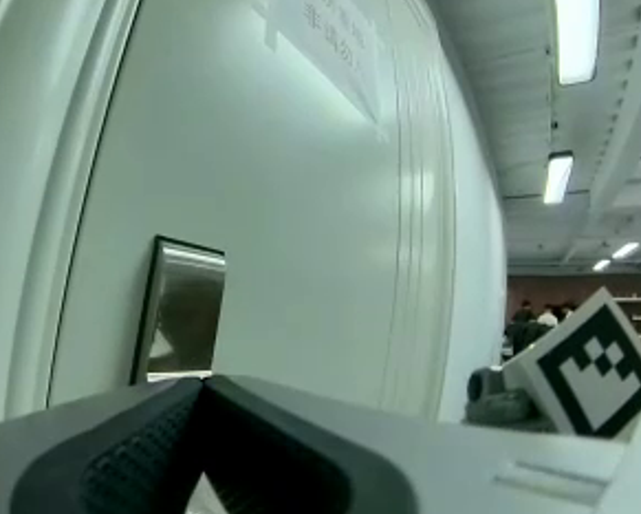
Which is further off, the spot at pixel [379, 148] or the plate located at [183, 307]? spot at pixel [379, 148]
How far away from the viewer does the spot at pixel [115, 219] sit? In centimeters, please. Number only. 19.1
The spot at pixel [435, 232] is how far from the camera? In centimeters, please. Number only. 86.1
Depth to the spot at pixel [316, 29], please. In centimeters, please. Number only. 40.9
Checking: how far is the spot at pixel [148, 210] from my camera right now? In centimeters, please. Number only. 21.3
